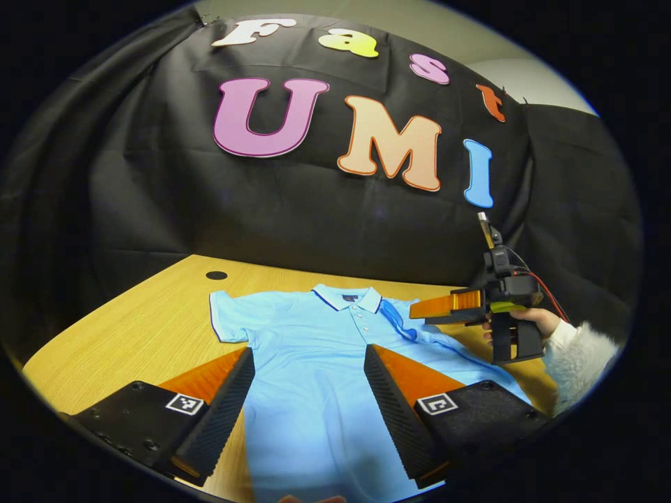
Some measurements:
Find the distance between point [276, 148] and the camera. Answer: About 51.1 cm.
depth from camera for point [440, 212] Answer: About 62.0 cm.
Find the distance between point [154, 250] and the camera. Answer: About 50.5 cm.
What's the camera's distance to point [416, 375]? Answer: About 9.9 cm.
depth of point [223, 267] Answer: About 54.2 cm.
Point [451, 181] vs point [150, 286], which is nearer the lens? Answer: Point [150, 286].
